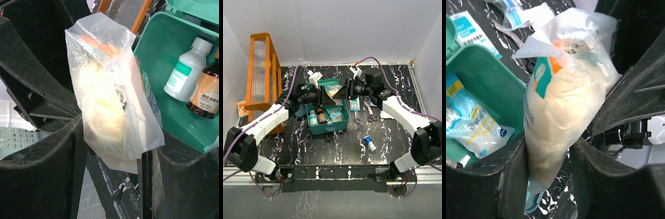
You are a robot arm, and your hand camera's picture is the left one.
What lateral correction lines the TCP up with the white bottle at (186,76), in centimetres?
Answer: 11 cm to the right.
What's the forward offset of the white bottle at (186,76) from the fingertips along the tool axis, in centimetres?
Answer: Approximately 15 cm.
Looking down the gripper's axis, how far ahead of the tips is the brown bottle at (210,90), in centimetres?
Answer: Approximately 11 cm.
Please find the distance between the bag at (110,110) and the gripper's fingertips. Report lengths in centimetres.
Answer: Approximately 5 cm.
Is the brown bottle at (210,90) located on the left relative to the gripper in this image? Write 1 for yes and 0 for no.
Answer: 0
